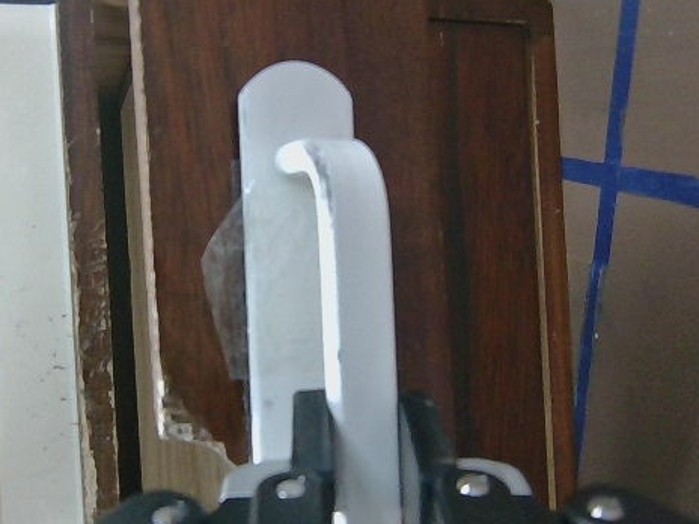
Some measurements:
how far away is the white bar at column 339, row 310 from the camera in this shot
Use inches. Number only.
5.6

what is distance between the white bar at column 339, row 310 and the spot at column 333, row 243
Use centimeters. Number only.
1.4

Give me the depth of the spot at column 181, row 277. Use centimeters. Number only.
16.5

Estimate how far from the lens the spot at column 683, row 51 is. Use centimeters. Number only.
24.6

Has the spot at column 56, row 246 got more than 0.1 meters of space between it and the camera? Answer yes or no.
yes

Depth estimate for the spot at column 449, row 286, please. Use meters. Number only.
0.295

